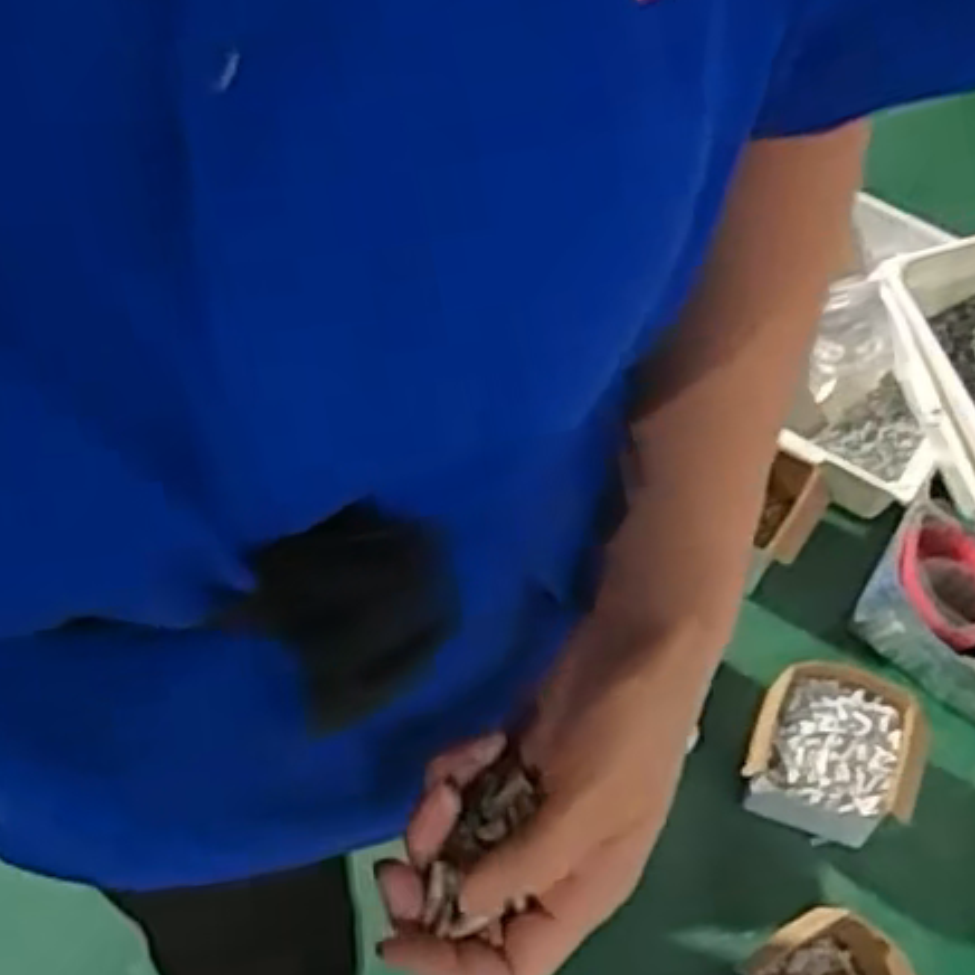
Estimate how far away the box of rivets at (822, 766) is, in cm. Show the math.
Edges: (752, 729), (922, 778)
Real size ≈ 18.1 cm
Size in pixels = sqrt((922 - 752)^2 + (778 - 729)^2) = 177 px
Focal length ≈ 1290 px
Distance from the camera = focal length * real size / size in pixels = 1290 * 18.1 / 177 = 131.9 cm
